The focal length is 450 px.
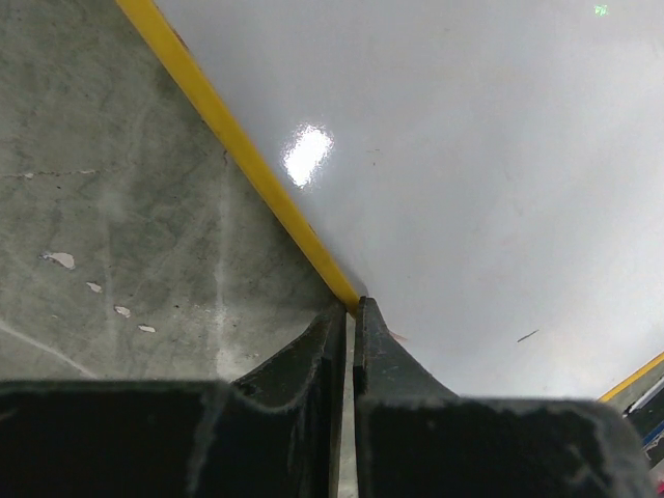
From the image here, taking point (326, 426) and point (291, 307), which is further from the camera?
point (291, 307)

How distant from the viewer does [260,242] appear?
5.14 inches

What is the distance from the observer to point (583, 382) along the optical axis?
8.92 inches

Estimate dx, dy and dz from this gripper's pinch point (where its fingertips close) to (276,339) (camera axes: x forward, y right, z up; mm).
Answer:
(2, -25, -12)

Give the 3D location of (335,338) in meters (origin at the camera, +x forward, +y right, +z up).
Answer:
(0.108, 0.001, -0.022)

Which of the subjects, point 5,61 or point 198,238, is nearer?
point 5,61

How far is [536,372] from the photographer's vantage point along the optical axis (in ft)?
0.687

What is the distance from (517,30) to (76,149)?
4.60 inches

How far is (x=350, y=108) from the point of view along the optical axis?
0.388ft

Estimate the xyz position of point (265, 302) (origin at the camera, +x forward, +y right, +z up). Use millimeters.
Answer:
(142, -20, -17)

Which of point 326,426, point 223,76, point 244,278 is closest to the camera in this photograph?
point 326,426

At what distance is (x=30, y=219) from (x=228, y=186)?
0.148 ft

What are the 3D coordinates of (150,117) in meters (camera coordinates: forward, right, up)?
(0.106, -0.041, 0.030)

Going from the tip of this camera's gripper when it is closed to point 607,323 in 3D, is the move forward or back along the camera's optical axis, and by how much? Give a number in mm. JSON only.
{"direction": "forward", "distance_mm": 58}

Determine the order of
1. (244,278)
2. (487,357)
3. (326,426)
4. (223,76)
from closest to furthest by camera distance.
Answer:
(326,426)
(223,76)
(244,278)
(487,357)

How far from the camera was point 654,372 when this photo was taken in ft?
0.879

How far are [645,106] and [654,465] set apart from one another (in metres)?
0.339

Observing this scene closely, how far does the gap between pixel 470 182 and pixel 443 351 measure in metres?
0.074

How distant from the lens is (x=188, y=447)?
0.106 ft

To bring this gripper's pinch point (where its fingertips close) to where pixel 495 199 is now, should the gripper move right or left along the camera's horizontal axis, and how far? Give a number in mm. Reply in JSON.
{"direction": "right", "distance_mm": 49}

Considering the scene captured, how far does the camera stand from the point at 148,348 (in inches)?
5.39

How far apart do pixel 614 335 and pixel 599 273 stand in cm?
5.1

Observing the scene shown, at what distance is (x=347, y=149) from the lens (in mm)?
124

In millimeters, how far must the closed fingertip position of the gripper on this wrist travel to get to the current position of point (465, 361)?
70

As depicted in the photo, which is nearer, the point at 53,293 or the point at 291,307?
the point at 53,293

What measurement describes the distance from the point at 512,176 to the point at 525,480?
0.133 metres

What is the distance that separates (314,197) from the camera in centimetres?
12.8
